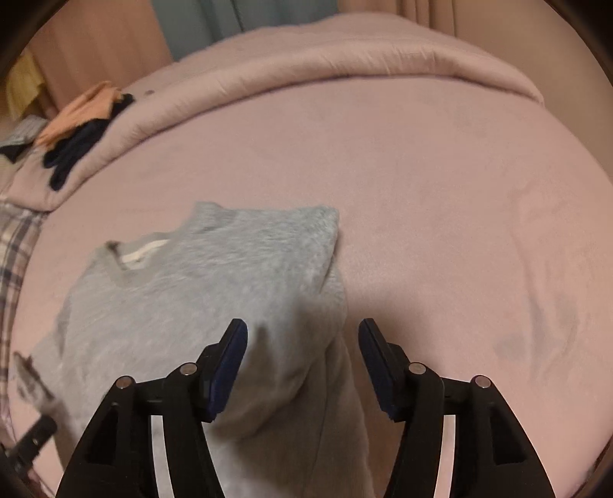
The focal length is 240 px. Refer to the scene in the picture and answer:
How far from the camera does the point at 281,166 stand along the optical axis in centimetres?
24.0

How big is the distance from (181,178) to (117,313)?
0.190 m

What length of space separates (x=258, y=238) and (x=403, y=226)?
0.118 metres

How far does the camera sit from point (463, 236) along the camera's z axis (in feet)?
0.544

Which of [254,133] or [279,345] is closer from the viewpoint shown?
[279,345]

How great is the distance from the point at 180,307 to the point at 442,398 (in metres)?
0.183

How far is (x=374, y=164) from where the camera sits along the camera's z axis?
0.721 ft

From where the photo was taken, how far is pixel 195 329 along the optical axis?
0.525 feet

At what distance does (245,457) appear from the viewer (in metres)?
0.103

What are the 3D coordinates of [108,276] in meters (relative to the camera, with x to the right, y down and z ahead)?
(-0.233, 0.014, 0.207)

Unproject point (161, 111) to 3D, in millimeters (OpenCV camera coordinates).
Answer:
(-296, -313, 343)

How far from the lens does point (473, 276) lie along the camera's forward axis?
0.149 meters

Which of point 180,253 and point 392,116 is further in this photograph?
point 392,116

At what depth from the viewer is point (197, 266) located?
0.180 metres

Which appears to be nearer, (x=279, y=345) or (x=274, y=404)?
(x=274, y=404)

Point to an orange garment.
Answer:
(84, 111)

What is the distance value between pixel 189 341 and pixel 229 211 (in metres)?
0.118

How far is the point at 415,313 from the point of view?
0.480 ft
